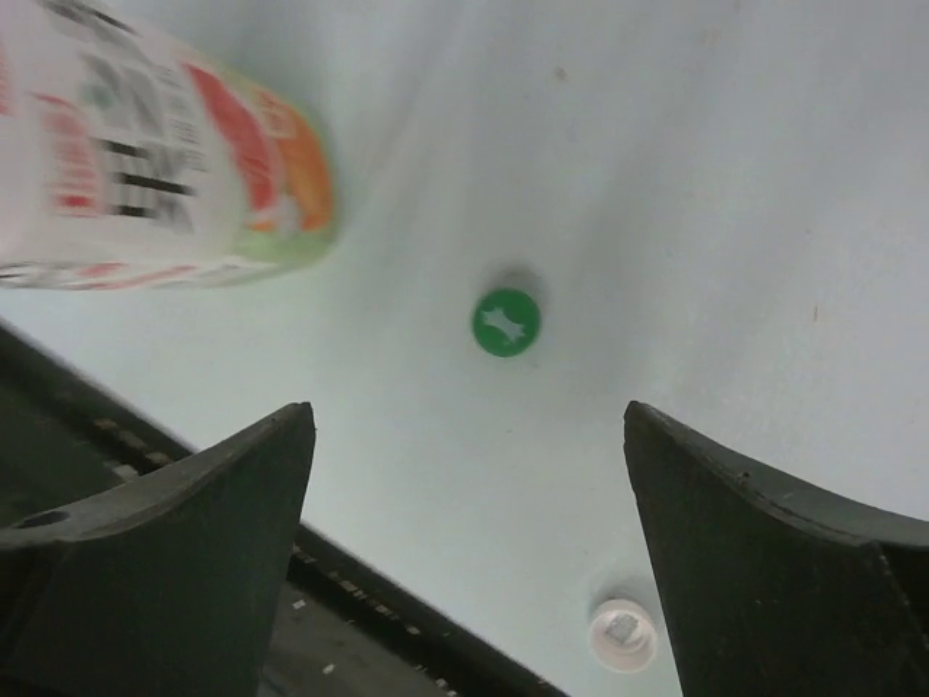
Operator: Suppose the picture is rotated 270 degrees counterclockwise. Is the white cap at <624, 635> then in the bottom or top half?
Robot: Bottom
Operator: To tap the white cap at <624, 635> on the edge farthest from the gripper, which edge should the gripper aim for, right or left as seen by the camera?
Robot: Right
